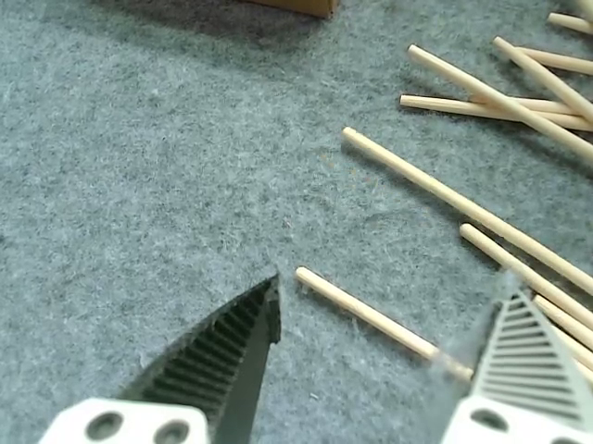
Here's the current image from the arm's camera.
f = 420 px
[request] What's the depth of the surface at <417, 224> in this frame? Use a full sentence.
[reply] The surface at <417, 224> has a depth from the camera of 18.0 centimetres.
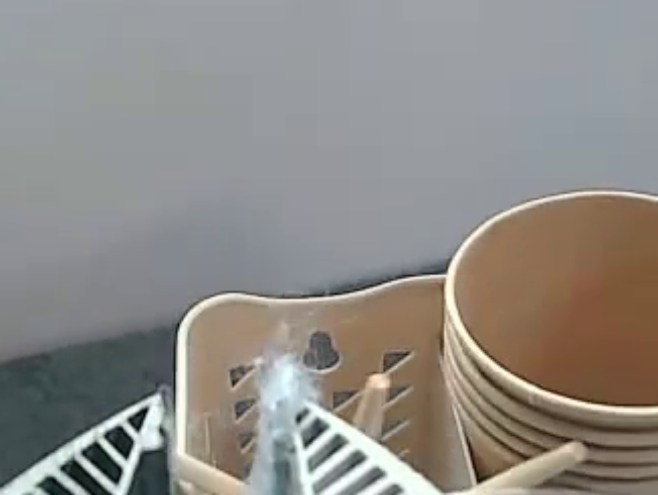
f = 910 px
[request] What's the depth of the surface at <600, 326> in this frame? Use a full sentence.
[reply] The surface at <600, 326> has a depth from the camera of 26.5 centimetres.
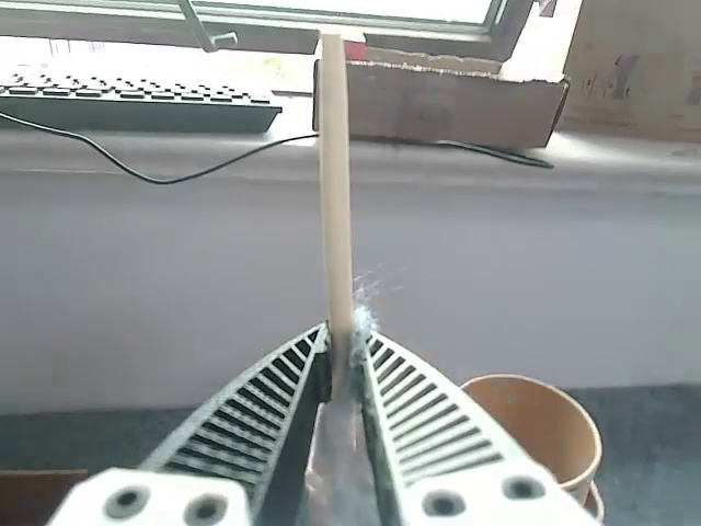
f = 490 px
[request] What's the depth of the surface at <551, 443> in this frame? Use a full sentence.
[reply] The surface at <551, 443> has a depth from the camera of 27.1 centimetres.
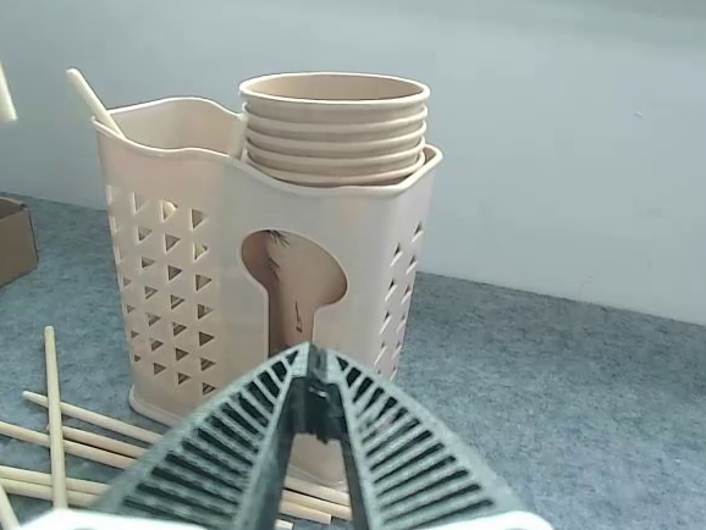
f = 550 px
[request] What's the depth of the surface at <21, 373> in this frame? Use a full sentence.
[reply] The surface at <21, 373> has a depth from the camera of 32.4 centimetres.
